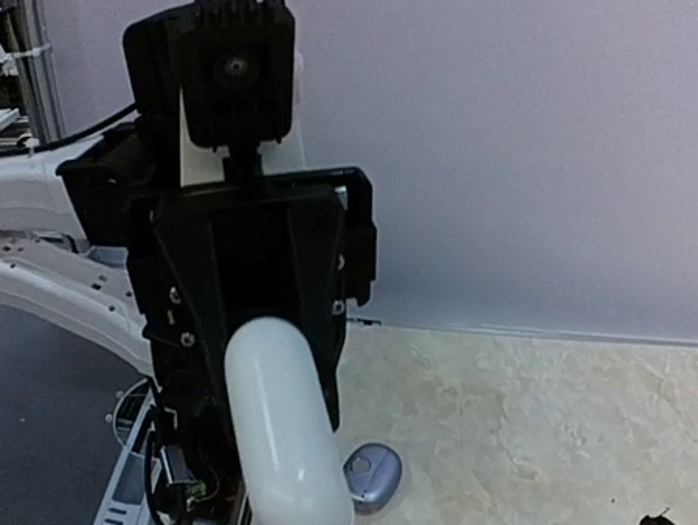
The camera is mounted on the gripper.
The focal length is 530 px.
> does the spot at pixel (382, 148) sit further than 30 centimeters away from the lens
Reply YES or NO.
YES
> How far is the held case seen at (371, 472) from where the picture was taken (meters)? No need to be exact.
The camera is 0.41 meters from the held case seen at (371, 472).
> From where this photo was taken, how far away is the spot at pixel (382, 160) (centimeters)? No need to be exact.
53 centimeters or so.
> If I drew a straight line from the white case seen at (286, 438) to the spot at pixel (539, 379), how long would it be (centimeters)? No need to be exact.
Roughly 46 centimeters in a straight line.
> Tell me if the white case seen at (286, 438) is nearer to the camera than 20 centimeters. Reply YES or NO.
YES
